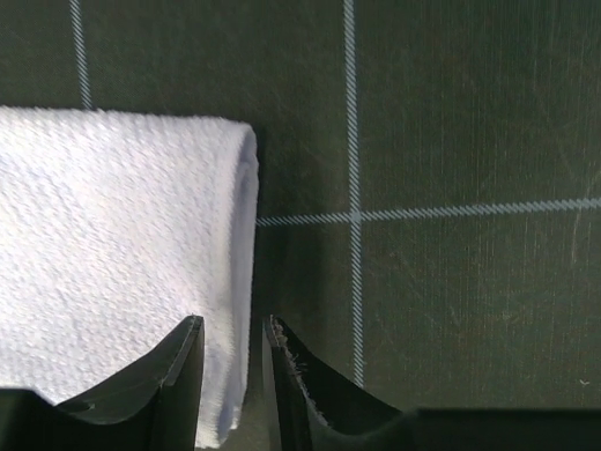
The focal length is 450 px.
**aligned with the white towel near x=44, y=242 within 3 centimetres? True or false?**
False

**What's the remaining forward stroke to the white towel near x=44, y=242 in cm? Write numbers in words.**
Five centimetres

